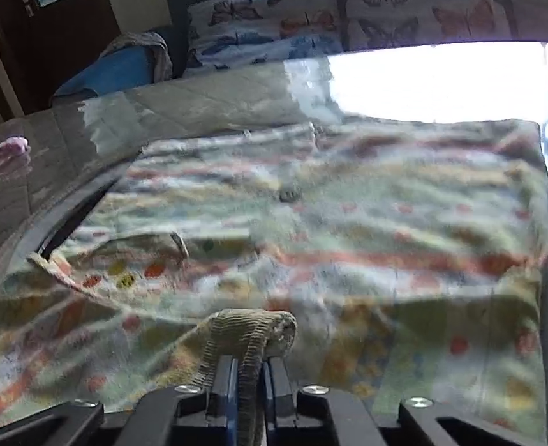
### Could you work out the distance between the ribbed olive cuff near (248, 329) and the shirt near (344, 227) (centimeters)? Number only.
12.3

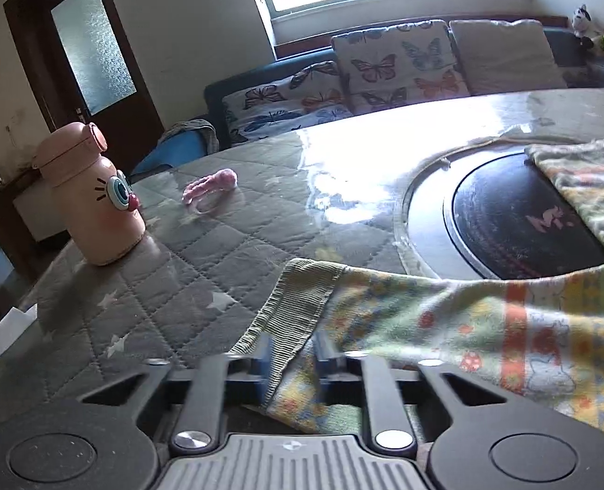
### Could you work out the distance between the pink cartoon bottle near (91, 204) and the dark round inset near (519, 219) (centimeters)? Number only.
37.9

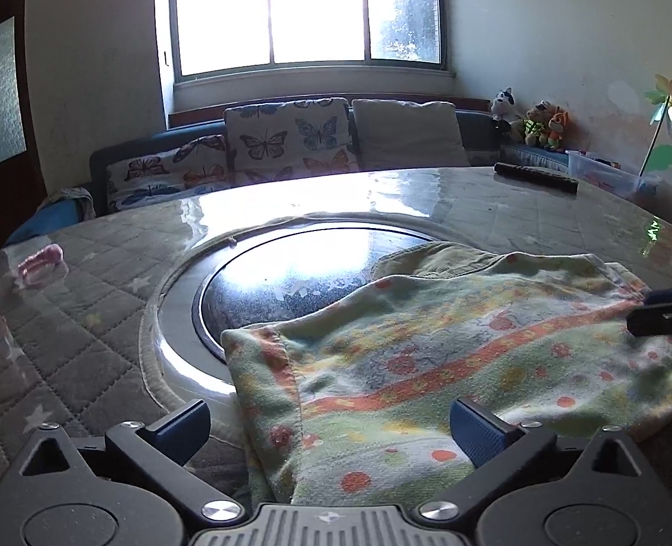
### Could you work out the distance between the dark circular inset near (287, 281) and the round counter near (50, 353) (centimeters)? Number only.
20.2

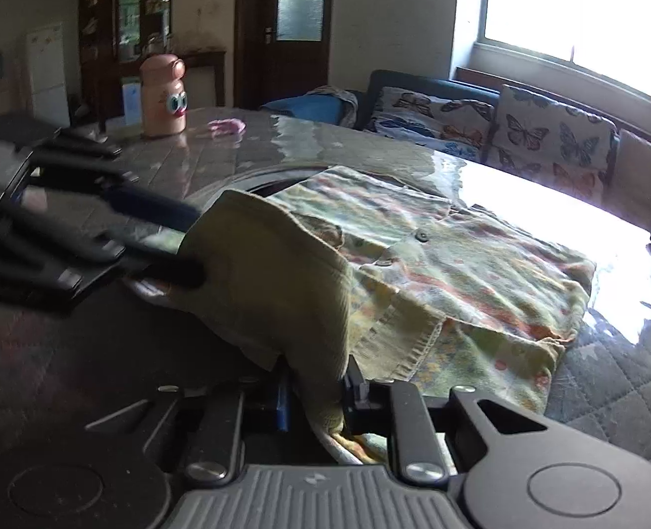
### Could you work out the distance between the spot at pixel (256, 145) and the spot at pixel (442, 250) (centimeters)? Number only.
36.5

